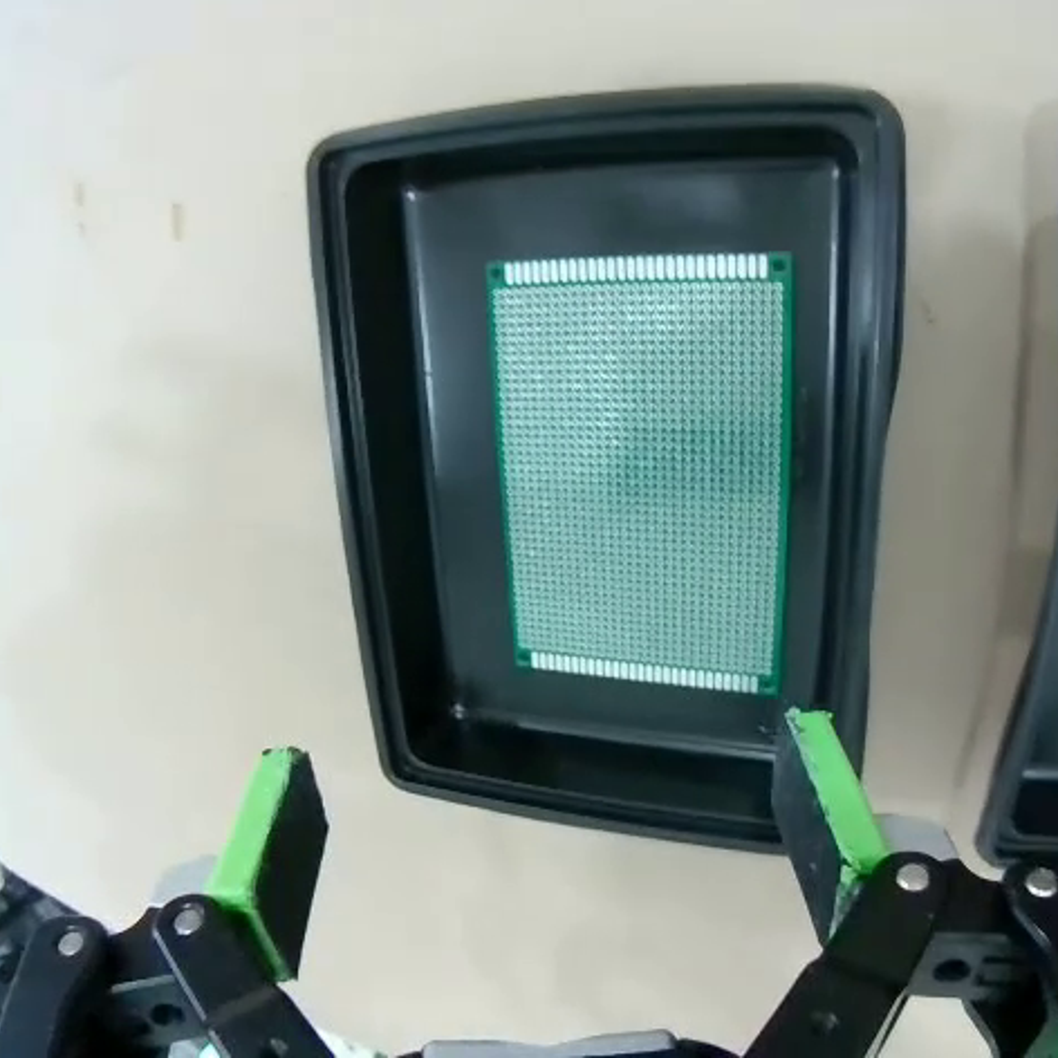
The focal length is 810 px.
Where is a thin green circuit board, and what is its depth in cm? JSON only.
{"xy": [642, 364], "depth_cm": 20.2}
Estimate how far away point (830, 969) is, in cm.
7.8
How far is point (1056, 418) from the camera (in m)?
0.17
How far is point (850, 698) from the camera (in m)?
0.19
